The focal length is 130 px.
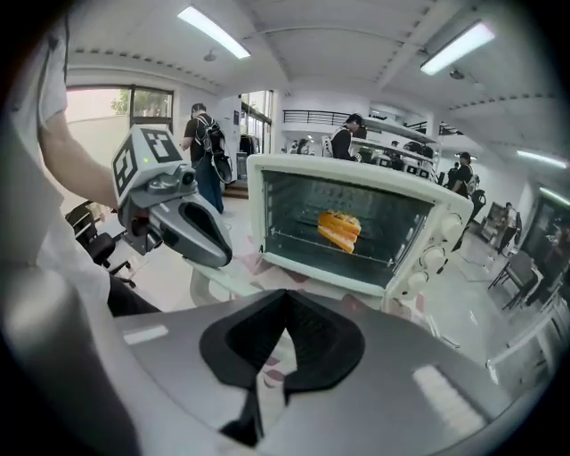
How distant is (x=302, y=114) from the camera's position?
4.725m

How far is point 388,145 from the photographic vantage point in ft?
6.323

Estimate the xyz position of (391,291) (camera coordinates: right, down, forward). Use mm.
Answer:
(227, 155, 236)

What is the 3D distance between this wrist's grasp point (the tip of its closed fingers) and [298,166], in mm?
179

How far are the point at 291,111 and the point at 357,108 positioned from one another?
2.679 meters

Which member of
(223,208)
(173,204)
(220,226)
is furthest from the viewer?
(223,208)

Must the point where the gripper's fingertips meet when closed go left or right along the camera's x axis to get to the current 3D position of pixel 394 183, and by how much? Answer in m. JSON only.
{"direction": "right", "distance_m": 0.161}

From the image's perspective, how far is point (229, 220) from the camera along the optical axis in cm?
201.2

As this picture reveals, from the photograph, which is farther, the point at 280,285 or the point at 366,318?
the point at 280,285

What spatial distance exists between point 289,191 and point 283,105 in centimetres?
663.5

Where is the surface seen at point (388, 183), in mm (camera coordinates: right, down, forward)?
(147, -57, 168)

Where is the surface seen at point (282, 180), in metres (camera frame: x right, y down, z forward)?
(-0.016, -0.105, 0.329)

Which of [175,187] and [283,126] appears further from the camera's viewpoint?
[283,126]

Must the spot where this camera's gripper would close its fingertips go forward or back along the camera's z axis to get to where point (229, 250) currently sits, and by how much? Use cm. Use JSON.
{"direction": "forward", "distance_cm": 5.0}

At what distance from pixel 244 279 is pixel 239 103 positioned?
4799mm

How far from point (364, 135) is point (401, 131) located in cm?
79.1

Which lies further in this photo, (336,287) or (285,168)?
(336,287)

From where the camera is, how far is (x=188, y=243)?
0.414ft

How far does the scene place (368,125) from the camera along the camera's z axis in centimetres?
193.2

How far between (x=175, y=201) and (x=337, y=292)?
35.6cm

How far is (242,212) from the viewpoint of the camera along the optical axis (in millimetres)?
2289

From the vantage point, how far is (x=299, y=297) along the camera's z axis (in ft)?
0.307

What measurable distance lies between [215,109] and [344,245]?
13.097ft

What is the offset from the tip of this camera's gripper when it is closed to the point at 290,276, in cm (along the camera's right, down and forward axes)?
(1.2, 8.5, 22.1)

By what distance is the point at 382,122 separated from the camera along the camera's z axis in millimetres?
1731

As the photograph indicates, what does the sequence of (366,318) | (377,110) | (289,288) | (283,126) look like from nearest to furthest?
(366,318), (289,288), (377,110), (283,126)

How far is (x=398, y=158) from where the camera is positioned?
6.726ft
